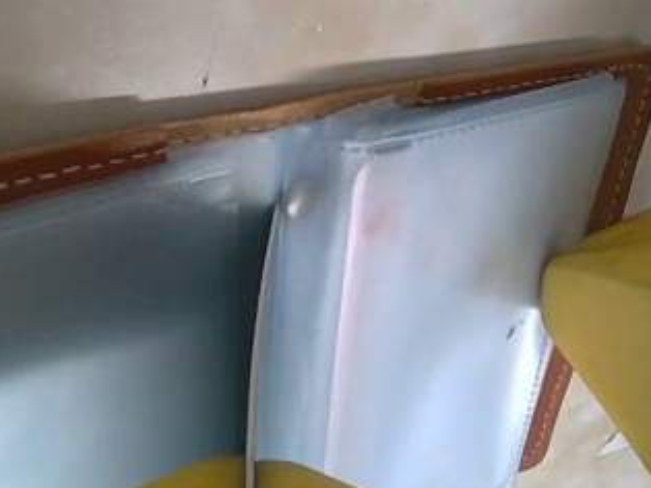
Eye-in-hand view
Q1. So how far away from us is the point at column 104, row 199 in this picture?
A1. 10.2 cm.

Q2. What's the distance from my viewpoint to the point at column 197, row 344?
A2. Approximately 12.3 cm.

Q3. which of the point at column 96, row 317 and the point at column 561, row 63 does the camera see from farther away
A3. The farther one is the point at column 561, row 63.

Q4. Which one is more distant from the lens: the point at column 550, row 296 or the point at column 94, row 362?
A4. It's the point at column 550, row 296.

